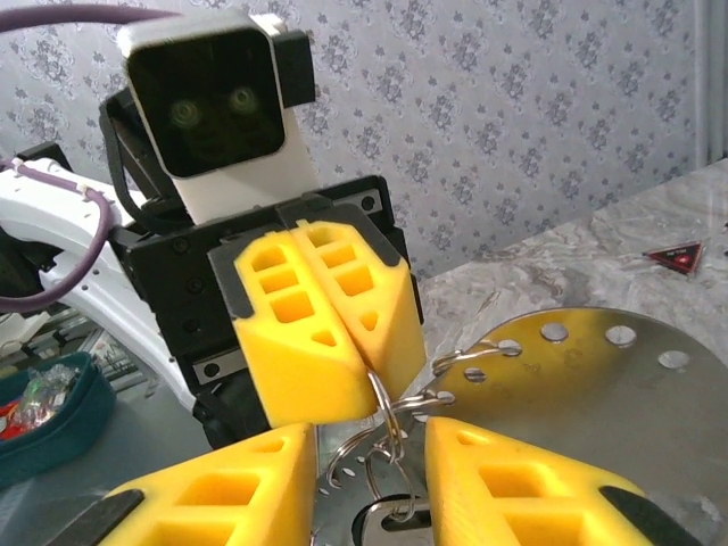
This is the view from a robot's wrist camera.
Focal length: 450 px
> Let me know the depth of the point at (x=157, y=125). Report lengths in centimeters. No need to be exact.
13 centimetres
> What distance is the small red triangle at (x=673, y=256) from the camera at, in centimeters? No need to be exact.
54 centimetres
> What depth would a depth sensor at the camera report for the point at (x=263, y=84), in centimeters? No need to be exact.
14 centimetres
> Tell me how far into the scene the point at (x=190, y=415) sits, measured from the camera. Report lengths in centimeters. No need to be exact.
65 centimetres
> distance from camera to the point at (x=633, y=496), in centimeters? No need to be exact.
6 centimetres
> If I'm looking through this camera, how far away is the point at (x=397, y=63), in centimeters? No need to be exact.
62 centimetres
